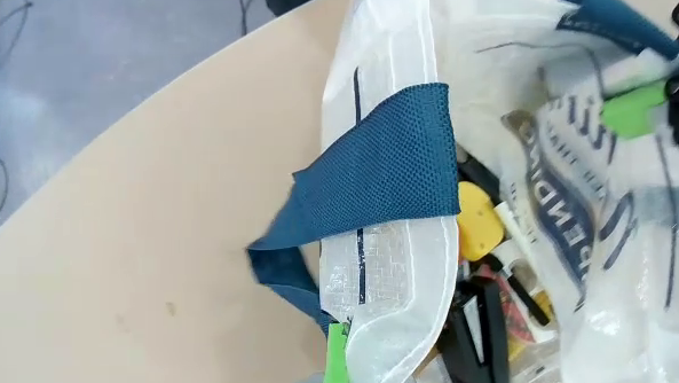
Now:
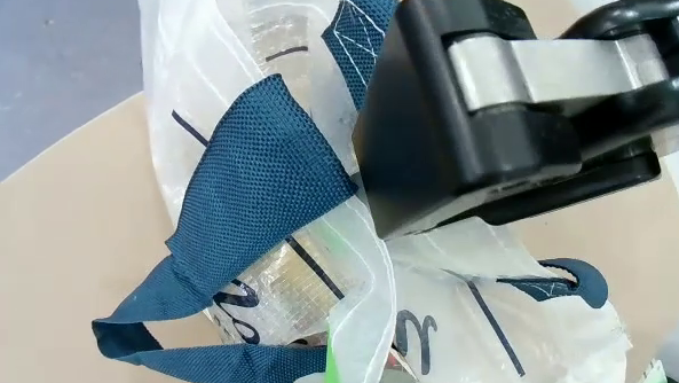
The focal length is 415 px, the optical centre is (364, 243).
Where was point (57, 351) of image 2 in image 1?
[179, 266]
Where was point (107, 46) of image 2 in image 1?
[208, 10]
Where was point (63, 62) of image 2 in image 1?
[165, 28]
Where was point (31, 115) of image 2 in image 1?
[137, 78]
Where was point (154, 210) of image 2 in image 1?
[279, 132]
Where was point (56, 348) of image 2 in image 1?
[178, 263]
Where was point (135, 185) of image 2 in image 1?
[260, 110]
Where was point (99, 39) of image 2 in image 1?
[199, 4]
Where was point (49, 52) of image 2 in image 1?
[150, 19]
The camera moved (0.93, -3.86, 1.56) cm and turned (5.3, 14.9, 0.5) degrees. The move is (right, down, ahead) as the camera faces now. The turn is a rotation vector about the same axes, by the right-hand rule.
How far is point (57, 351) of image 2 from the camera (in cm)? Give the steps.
In image 1: (179, 266)
Lens distortion: too large to triangulate
Depth by eye ≈ 27.6 cm
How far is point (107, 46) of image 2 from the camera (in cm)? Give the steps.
In image 1: (208, 10)
Lens distortion: too large to triangulate
Depth by eye ≈ 116.0 cm
